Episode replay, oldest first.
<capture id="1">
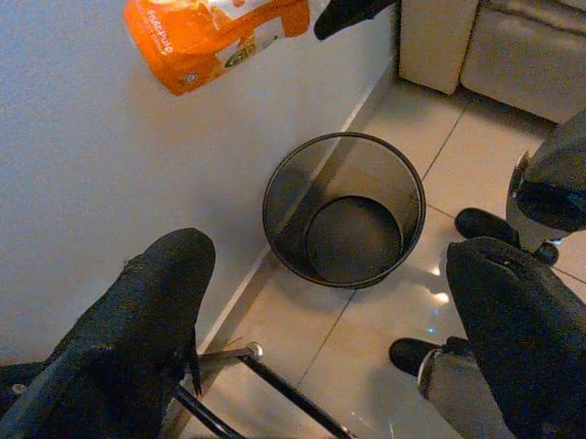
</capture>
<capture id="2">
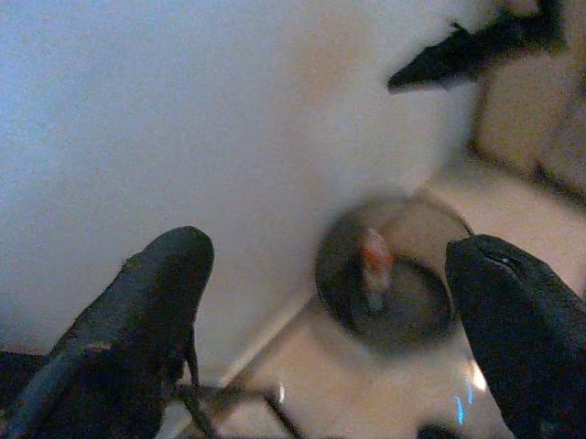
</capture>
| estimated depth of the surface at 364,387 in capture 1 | 0.720 metres |
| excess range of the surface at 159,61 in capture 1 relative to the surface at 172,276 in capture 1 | 0.144 metres |
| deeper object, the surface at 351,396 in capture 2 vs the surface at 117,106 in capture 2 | the surface at 351,396 in capture 2 |
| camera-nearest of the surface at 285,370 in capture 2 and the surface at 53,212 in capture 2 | the surface at 53,212 in capture 2 |
